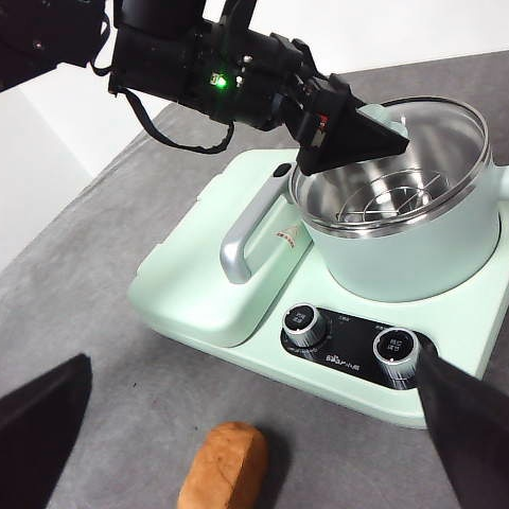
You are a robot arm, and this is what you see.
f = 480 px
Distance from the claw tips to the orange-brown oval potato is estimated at 285 millimeters.
